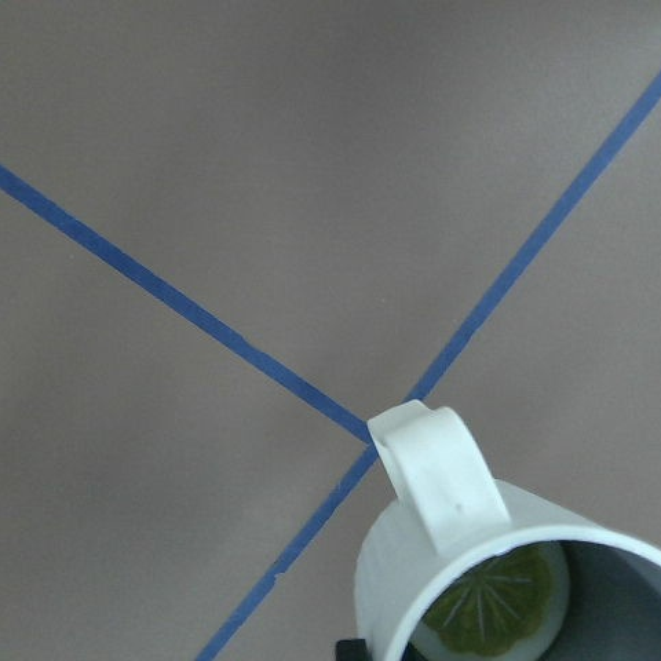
Question: If I put my fingers on the right side of the handle, from the camera's view, are they between the handle and the cup?
Answer: Yes.

Question: Once the photo is flipped left to right, which side of the frame holds the cup, left or right?
Answer: Left.

